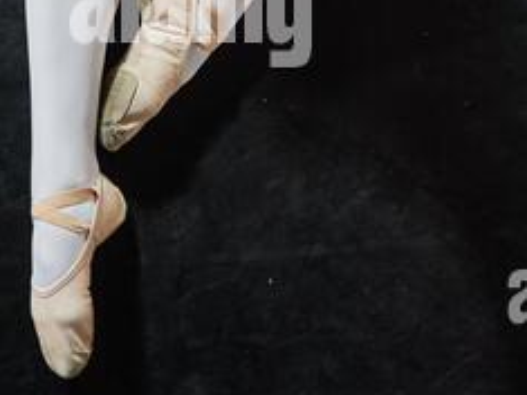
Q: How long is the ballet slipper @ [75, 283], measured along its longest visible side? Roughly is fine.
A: 0.2 m
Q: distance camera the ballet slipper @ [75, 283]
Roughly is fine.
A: 1.8 m
